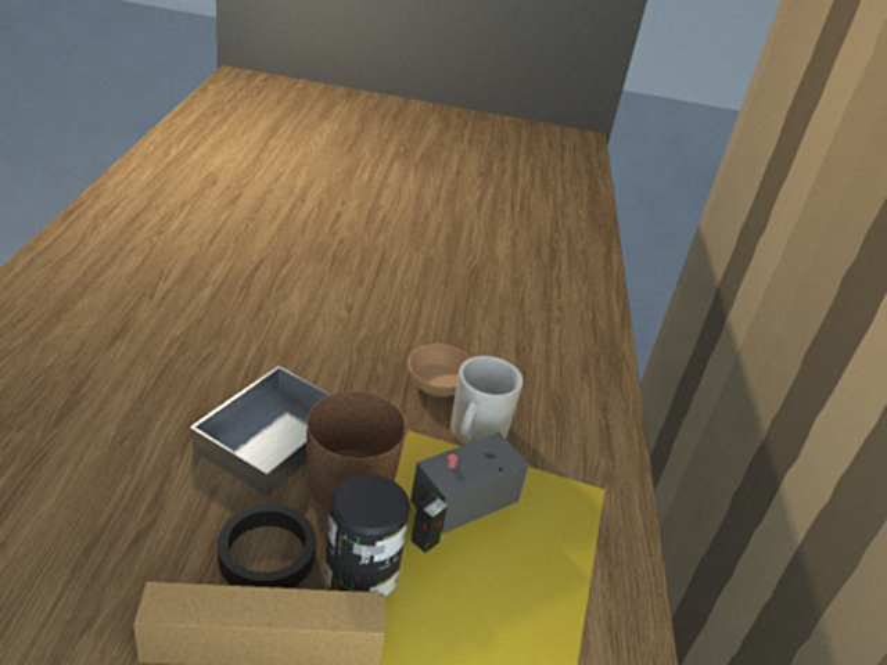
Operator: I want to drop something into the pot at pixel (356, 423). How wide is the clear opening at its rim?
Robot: 103 mm
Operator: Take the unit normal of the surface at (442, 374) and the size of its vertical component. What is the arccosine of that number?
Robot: 0 deg
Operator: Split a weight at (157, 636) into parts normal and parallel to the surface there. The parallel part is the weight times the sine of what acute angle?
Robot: 90 deg
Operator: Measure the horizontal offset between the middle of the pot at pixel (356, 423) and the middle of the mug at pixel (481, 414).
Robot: 188 mm
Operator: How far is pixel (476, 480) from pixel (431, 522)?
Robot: 72 mm
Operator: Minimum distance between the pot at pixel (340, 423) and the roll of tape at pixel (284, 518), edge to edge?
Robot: 36 mm
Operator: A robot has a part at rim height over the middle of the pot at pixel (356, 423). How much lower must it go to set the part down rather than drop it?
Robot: 85 mm
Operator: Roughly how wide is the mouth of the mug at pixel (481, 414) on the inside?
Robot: 68 mm
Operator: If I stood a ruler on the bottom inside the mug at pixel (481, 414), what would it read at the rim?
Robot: 78 mm
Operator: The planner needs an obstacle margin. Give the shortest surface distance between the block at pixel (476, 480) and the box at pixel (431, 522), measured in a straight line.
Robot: 5 mm
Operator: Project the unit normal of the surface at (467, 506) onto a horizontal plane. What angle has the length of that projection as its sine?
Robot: 90 deg
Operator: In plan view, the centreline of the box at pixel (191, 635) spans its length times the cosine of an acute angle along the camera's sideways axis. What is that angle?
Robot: 3 deg
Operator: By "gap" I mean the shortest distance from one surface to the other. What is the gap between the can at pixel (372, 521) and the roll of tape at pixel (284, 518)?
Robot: 13 mm
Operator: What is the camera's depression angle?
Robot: 36 deg
